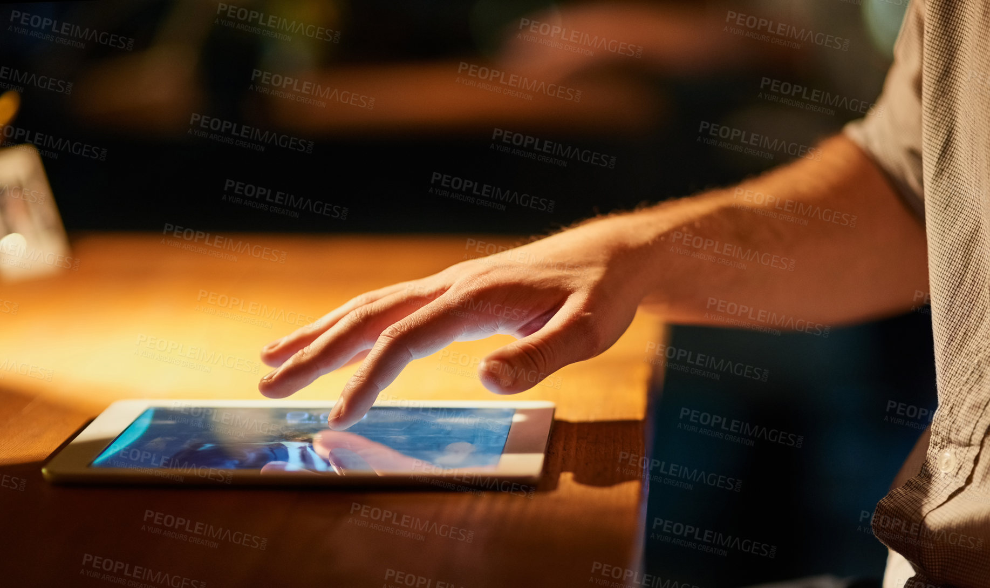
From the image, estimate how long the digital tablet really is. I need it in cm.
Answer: approximately 23.5 centimetres
